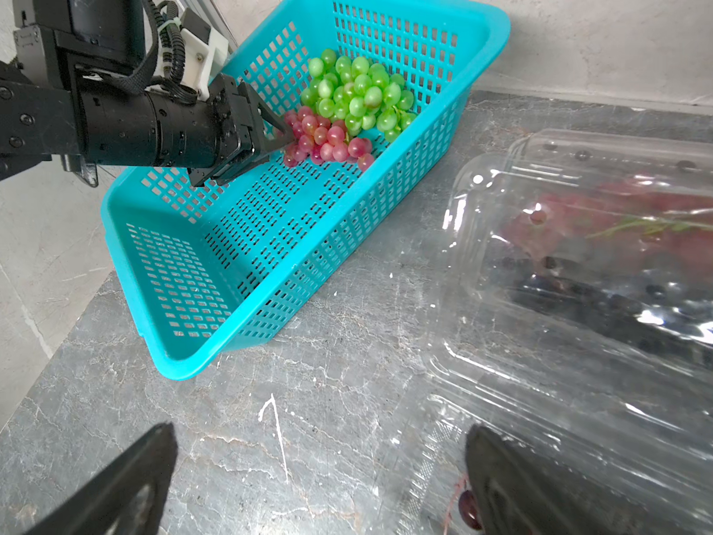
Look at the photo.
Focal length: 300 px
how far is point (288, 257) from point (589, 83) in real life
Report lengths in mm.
Roughly 330mm.

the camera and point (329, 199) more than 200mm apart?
Yes.

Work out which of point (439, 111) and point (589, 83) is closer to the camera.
Point (439, 111).

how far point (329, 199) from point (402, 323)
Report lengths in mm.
Roughly 153mm.

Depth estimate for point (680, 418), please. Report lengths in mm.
Roughly 210mm.

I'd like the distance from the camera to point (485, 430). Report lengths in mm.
Roughly 96mm.

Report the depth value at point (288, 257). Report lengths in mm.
Roughly 208mm.

